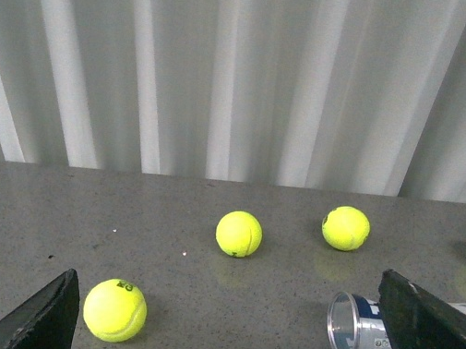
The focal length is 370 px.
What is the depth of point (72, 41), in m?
0.632
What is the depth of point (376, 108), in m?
0.672
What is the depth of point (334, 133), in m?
0.696
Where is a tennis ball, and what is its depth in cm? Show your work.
Location: (115, 309)
Opposite edges: (114, 279), (114, 342)
Size in pixels = 342 − 279 = 63 px
Physical size ≈ 6.6 cm
Depth = focal length × physical size ÷ size in pixels = 370 × 6.6 ÷ 63 = 38.8 cm
